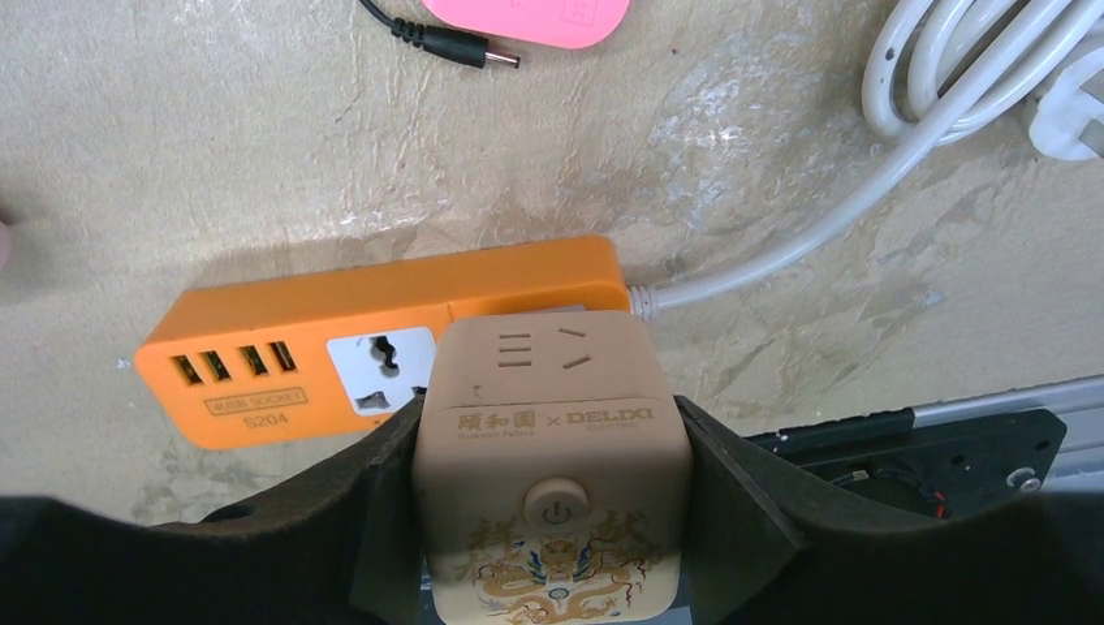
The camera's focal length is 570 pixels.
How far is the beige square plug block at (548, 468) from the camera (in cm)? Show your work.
Real size ≈ 5.4 cm
Endpoints: (413, 471), (690, 465)
Size in pixels = √((690 - 413)² + (471 - 465)²) = 277 px
Depth = focal length · real size / size in pixels = 570 · 5.4 / 277 = 11.1 cm
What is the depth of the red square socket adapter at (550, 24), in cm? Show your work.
Real size ≈ 4.5 cm
Endpoints: (449, 24), (619, 24)
Size in pixels = 619 - 449 = 170 px
Depth = focal length · real size / size in pixels = 570 · 4.5 / 170 = 15.1 cm
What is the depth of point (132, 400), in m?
0.222
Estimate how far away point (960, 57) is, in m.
0.158
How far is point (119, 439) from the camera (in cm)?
23.2
